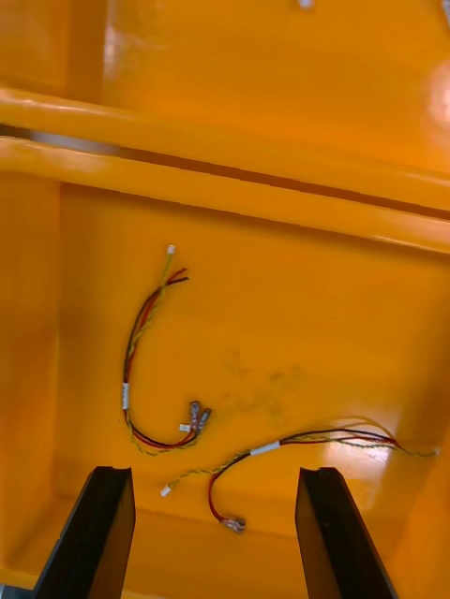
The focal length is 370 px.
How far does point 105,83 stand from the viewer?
0.690 ft

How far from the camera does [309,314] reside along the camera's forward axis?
0.25 m

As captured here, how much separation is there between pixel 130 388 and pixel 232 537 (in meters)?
0.16

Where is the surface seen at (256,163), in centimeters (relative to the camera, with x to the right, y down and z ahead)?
(1.7, -5.9, 16.1)

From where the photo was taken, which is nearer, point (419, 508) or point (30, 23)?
point (30, 23)

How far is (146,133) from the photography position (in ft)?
0.52

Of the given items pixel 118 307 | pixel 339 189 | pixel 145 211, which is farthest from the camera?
pixel 118 307

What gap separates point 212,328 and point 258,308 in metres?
0.03

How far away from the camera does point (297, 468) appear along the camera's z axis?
0.957 ft

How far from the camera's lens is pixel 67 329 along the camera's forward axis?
0.26 metres

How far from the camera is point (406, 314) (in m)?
0.25

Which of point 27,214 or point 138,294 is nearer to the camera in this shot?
point 27,214

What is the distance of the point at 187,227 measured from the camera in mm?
235

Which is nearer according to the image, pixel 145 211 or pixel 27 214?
pixel 27 214

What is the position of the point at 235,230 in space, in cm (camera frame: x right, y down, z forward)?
(1.2, -4.3, 23.4)

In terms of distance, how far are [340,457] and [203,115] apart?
0.860ft

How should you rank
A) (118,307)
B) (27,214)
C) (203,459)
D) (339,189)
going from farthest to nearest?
(203,459) > (118,307) > (27,214) > (339,189)

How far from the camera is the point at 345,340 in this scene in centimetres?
25.4

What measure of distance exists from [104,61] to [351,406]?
276 mm

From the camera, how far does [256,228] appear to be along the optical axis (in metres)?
0.23

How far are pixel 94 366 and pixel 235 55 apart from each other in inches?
8.72

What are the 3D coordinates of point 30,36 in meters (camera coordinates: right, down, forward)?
(-0.090, -0.127, 0.176)

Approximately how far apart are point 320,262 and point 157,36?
0.528 feet
